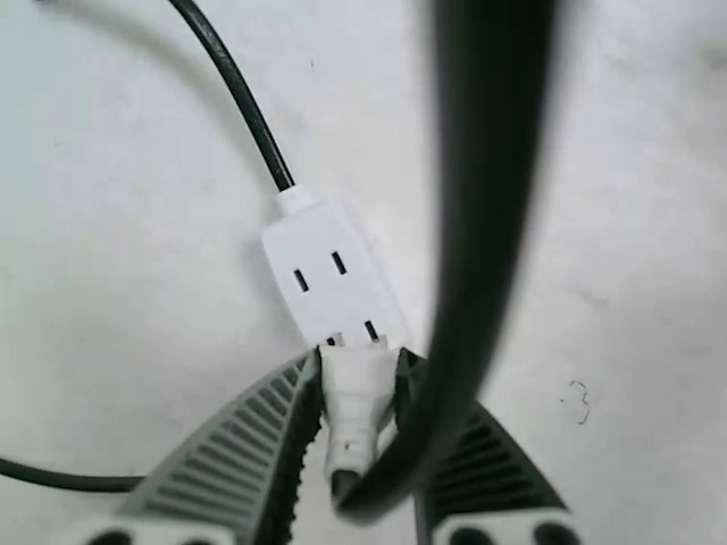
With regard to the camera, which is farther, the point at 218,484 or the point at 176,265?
the point at 176,265

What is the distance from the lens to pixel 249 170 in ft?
0.470

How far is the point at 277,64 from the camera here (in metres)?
0.137

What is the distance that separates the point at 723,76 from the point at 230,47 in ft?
0.424

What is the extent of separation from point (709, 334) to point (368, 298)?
0.097m

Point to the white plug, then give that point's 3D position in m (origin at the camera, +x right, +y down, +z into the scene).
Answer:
[354,402], at (0.001, 0.031, 0.116)

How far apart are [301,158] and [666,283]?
108 millimetres

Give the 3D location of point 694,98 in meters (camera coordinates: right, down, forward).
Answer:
(0.090, -0.044, 0.136)

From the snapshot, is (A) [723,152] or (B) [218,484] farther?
(A) [723,152]

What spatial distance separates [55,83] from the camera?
0.138 meters

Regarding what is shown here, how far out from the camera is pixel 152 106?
0.138 meters

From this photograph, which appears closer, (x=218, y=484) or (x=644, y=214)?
(x=218, y=484)

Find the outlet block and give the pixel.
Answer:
[331, 278]

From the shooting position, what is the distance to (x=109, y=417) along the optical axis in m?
0.166

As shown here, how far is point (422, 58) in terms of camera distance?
13.5cm

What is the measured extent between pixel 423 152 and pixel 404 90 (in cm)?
1.7

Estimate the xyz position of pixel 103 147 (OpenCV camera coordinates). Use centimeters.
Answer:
(-6.8, -3.3, 14.1)

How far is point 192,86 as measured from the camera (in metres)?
0.138

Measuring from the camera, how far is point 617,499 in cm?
15.6
